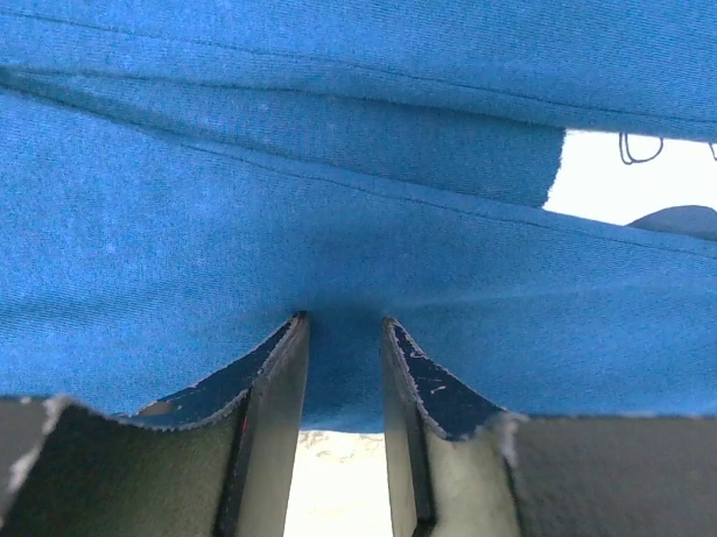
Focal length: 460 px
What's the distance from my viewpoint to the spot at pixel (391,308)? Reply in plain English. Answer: The camera is 15.4 cm from the spot at pixel (391,308).
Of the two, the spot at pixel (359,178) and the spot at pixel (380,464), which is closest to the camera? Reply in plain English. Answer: I'd say the spot at pixel (359,178).
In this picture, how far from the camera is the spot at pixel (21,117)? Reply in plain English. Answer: It's roughly 11.8 cm from the lens.
